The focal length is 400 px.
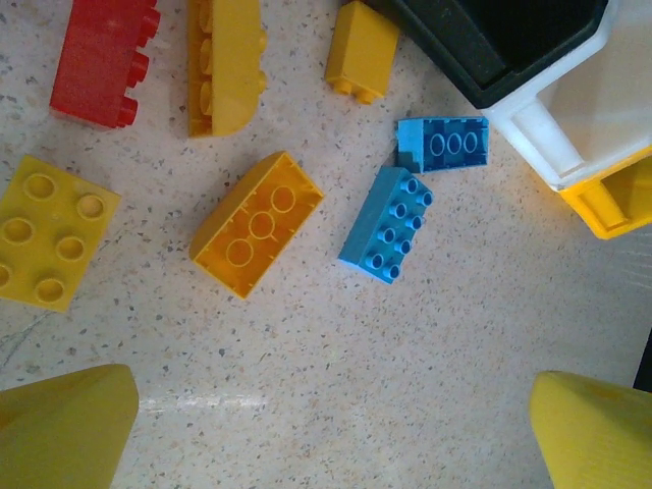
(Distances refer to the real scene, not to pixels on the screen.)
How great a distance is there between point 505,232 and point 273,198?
0.767 ft

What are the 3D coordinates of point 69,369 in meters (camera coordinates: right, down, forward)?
(-0.108, 0.053, 0.165)

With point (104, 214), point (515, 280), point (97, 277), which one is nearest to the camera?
point (104, 214)

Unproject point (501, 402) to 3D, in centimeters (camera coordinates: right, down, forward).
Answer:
(17.4, 15.7, 38.9)

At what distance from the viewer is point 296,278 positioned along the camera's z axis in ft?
0.731

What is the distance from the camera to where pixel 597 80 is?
315mm

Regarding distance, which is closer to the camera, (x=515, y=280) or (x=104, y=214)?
(x=104, y=214)

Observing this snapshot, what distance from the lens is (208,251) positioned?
0.170 metres

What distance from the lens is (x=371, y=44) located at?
20.3cm

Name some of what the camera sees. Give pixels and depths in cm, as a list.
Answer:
- orange lego (255, 224): 18.2 cm

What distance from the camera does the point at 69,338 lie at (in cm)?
16.3

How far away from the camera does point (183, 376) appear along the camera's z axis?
7.68 inches

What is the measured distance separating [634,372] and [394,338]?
0.576 m

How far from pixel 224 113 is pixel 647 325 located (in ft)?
2.436

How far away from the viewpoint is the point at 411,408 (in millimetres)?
306

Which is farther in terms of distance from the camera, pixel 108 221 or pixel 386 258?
pixel 386 258

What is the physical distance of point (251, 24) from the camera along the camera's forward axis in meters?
0.151
